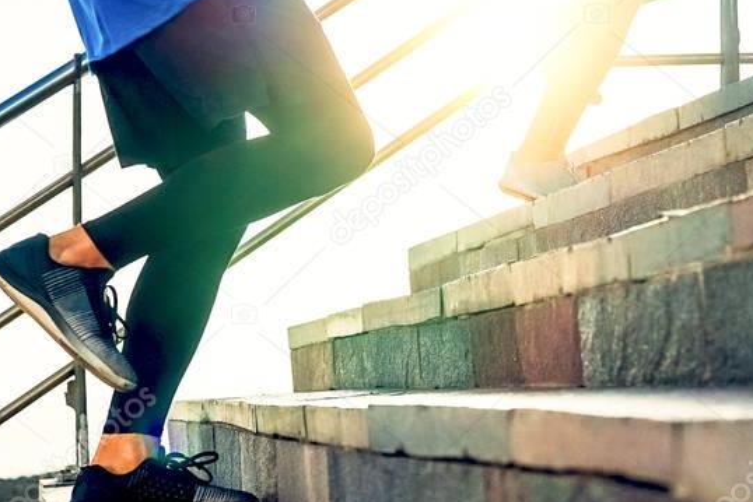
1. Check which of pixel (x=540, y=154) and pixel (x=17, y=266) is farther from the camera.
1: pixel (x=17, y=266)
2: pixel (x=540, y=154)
2
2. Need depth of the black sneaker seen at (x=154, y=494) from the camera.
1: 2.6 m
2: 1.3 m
1
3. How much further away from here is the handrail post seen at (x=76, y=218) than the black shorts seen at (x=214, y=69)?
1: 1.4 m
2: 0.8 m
2
